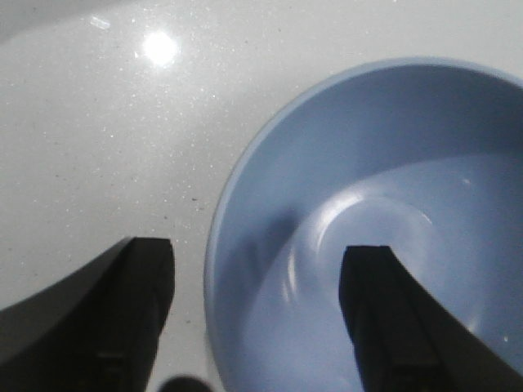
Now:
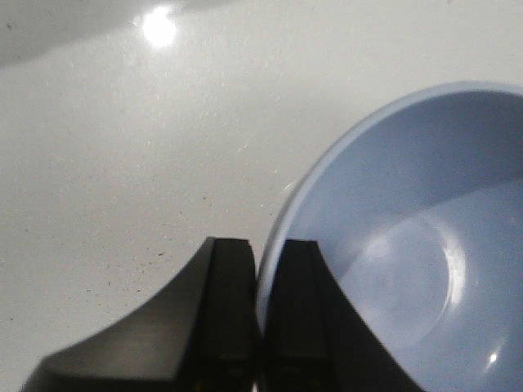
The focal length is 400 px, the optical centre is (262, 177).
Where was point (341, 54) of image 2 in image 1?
[357, 23]
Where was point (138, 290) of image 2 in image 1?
hidden
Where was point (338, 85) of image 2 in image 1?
[355, 59]
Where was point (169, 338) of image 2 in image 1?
on the gripper
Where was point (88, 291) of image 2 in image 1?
hidden
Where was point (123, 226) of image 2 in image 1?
[99, 230]
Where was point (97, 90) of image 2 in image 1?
[70, 69]
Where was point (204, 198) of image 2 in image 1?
[196, 195]
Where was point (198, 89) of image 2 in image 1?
[188, 67]
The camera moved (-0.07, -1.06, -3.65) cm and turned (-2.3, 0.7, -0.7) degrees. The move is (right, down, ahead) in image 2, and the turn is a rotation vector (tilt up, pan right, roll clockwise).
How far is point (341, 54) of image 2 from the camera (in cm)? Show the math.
In image 1: (357, 23)
Lens distortion: small
Corrected for the turn = (357, 23) rotated by (2.3, -0.7, 0.7) degrees = (355, 6)
Parallax in y = 6 - 54 = -48 px
Pixels from centre = 6 - 177 = -171 px
Depth = (focal length × move down - pixels from centre × move ahead) / parallax = (400 × (-1.06) - (-171) × (-3.65)) / (-48) = (-424 - 624.15) / (-48) = -1048.15 / (-48) = 21.8 cm
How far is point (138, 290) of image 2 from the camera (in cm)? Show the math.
In image 1: hidden, so can't triangulate
Depth by eye ≈ 21.2 cm
